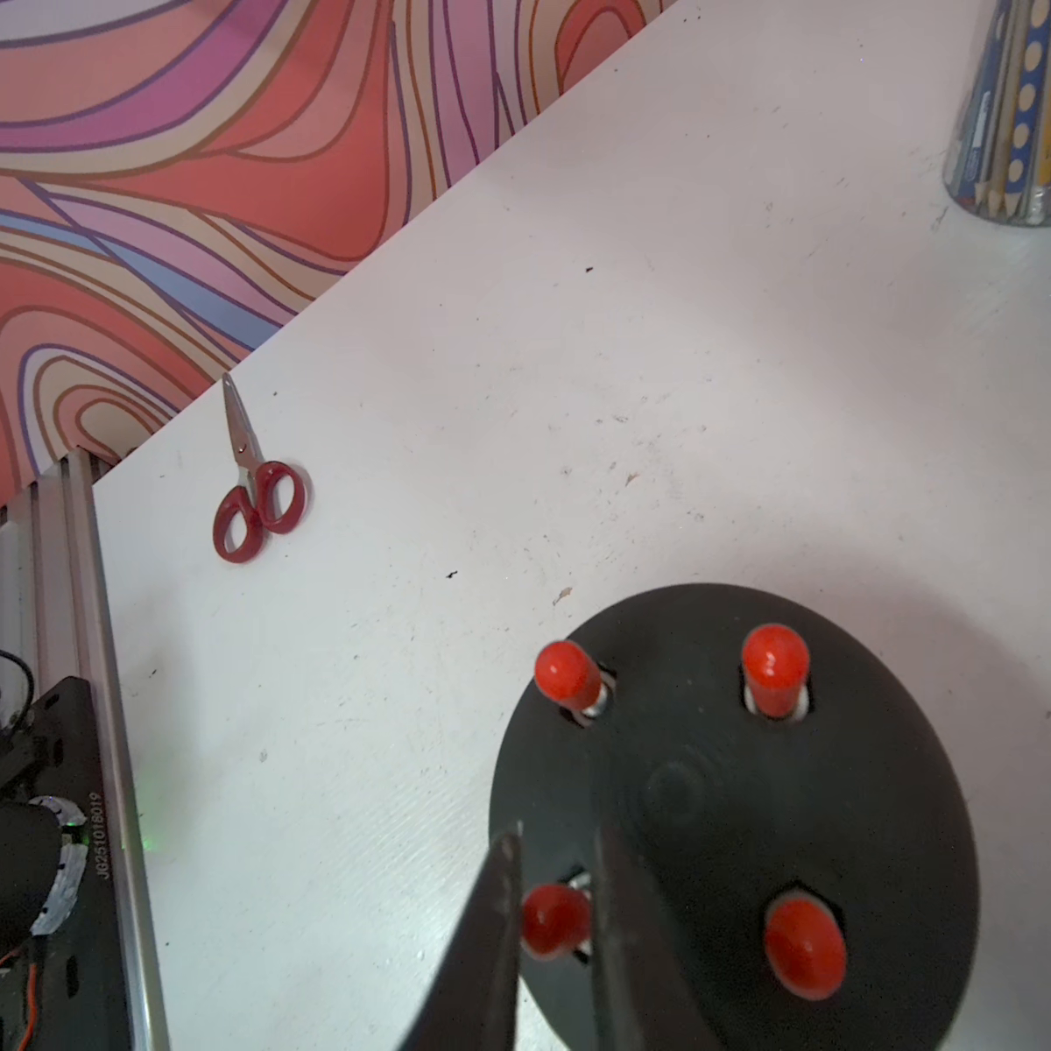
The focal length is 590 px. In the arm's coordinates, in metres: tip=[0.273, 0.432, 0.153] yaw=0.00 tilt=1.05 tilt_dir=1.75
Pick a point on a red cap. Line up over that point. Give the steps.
Red cap: at (801, 932)
Going straight down, the gripper lands at: (682, 892)
Offset right in the picture ≈ 0.035 m
Offset up in the picture ≈ -0.009 m
Picture right, in the arm's axes = (cos(yaw), sin(yaw)) = (cos(0.00), sin(0.00)) = (1.000, 0.000)
Picture up, in the arm's axes = (-sin(yaw), cos(yaw)) = (0.000, 1.000)
Move = offset right · picture right + offset up · picture up = 0.035 · (1.000, 0.000) + (-0.009) · (0.000, 1.000) = (0.035, -0.009) m
New position = tip + move = (0.273, 0.432) + (0.035, -0.009) = (0.308, 0.423) m
Length of the move = √(0.035² + (-0.009)²) = 0.036 m
Lined up to begin with (within 0.02 m)? 0.036 ≥ 0.02, so no
